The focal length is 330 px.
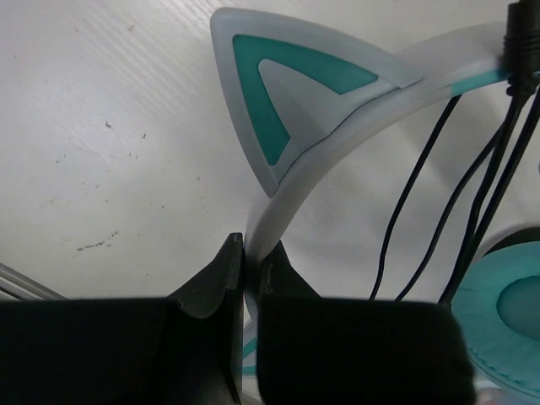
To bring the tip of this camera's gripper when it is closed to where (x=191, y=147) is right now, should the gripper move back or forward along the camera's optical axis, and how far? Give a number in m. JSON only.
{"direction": "forward", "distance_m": 0.105}

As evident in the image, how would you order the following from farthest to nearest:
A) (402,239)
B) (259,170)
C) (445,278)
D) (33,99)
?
(445,278)
(402,239)
(33,99)
(259,170)

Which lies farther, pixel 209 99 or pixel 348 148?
pixel 209 99

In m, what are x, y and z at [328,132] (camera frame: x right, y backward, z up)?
(0.016, -0.091, 0.020)

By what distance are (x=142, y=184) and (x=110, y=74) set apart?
82mm

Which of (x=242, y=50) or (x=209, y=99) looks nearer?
(x=242, y=50)

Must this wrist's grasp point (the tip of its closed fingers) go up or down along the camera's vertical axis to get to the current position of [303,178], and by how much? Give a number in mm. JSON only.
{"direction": "up", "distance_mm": 25}

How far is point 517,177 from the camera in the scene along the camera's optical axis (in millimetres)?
297

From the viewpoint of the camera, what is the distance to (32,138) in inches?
9.40

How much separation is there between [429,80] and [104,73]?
219mm

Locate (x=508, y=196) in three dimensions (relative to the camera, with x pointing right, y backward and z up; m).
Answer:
(0.221, -0.305, 0.009)

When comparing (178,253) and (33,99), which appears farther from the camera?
(178,253)

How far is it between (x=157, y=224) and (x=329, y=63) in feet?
0.761

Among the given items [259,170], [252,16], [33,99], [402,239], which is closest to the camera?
[252,16]

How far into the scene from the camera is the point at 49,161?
0.811ft

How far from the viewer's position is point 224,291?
0.271 ft

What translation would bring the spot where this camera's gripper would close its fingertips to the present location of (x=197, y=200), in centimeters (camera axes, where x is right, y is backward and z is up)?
(-5.3, -12.5, 2.1)

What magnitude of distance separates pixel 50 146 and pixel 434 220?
328 millimetres

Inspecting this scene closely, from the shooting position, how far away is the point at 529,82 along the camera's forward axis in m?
0.079

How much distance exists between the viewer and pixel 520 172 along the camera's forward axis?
0.967 feet

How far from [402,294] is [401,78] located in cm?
30.7

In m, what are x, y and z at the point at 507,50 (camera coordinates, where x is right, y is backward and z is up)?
(0.057, -0.079, 0.037)

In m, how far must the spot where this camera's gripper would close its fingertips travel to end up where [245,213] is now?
0.135

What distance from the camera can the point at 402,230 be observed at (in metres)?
0.309

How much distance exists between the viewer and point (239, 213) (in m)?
0.283

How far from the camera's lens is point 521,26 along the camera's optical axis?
78 millimetres

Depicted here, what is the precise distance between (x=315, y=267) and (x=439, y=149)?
150mm
